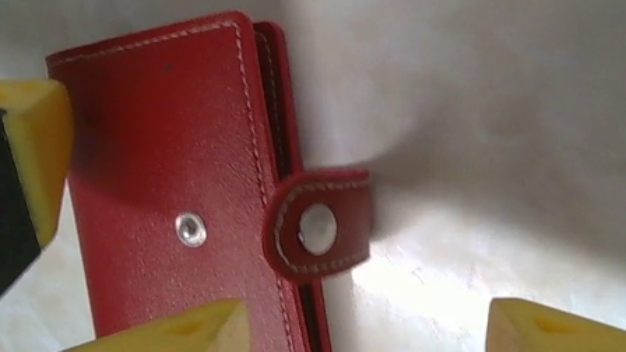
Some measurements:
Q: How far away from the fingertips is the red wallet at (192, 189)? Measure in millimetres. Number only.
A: 66
